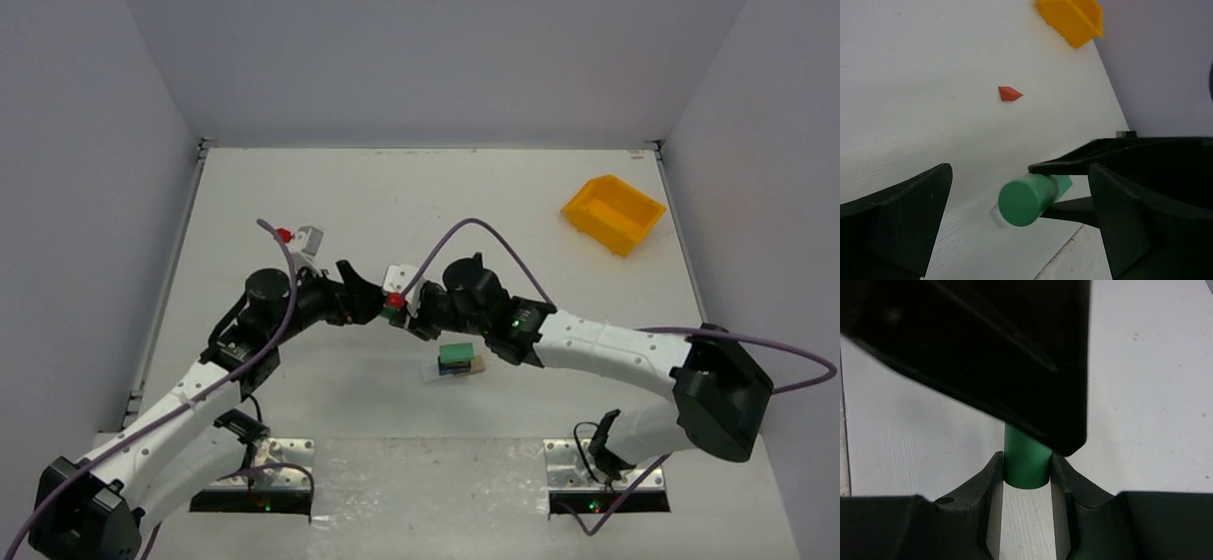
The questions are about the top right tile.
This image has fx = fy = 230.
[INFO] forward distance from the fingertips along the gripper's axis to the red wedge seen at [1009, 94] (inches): 10
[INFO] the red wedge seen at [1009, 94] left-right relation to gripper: left
